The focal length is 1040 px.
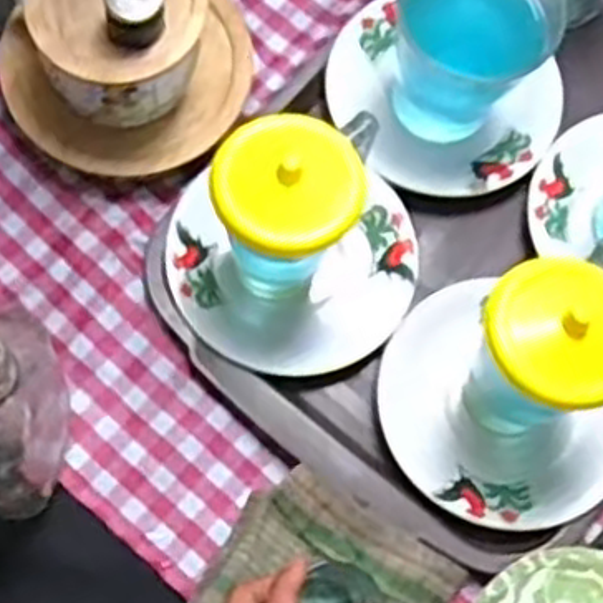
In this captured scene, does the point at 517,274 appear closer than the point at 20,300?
Yes

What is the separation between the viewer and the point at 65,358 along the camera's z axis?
2.001 ft

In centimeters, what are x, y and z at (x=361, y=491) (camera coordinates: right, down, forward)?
(3.4, 10.6, 58.2)

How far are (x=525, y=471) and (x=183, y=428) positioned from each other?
198 mm

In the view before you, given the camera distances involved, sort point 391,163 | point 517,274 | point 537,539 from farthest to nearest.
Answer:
point 391,163, point 537,539, point 517,274

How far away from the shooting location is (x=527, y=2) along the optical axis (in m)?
0.60

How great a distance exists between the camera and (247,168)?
520 mm

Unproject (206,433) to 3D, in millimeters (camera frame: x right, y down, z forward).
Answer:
(-56, 77, 604)

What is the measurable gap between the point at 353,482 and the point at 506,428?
96mm

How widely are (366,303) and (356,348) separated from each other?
0.03 m

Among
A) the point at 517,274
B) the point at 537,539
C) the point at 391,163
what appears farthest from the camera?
the point at 391,163

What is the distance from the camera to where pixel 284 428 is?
589 millimetres

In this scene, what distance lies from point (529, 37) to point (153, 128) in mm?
225

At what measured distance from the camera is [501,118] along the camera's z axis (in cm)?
67.5

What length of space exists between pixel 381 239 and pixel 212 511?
192 millimetres

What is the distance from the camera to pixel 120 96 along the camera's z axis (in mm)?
582

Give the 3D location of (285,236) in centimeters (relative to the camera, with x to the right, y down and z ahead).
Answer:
(-0.8, -3.3, 52.4)

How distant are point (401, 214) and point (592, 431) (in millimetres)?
168

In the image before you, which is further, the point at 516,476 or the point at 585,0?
the point at 585,0

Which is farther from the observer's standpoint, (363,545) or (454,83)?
(454,83)

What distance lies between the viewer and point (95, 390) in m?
0.61

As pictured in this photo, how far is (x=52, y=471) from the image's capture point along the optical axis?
0.57 metres

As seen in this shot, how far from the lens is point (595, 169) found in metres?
0.65
